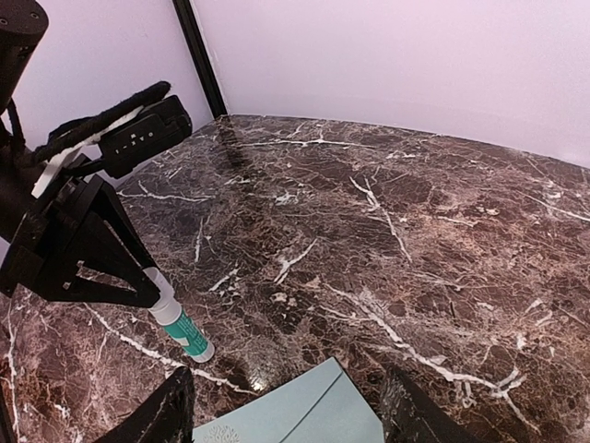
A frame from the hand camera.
Find the distance between the surface at (384, 128) and the camera. Reply in plain English. From the look of it, the surface at (384, 128) is 513 mm from the camera.
If I'm looking through this camera, how far away is the surface at (91, 357)? Reply in plain English. The z-distance from the camera to the surface at (91, 357) is 282 mm.
The surface at (398, 304) farther than the surface at (527, 415) by? Reply in plain English. The depth offset of the surface at (398, 304) relative to the surface at (527, 415) is 109 mm.
What's the distance from my viewpoint to the surface at (64, 164)? Reply in plain English. In camera coordinates, the surface at (64, 164) has a depth of 146 mm.
how far away is the surface at (91, 357) from the surface at (64, 164)
Reply in plain English. The surface at (64, 164) and the surface at (91, 357) are 244 mm apart.
how far is the surface at (500, 241) from the surface at (527, 415) in real life
Reply in plain English. The surface at (527, 415) and the surface at (500, 241) are 180 mm apart.
Distance of the surface at (340, 144) from the lens? Reply in plain English. From where the picture was taken, the surface at (340, 144) is about 501 mm away.
how far away is the surface at (500, 241) from the camera in this shot
Reply in plain English. From where the picture was taken, the surface at (500, 241) is about 277 mm away.
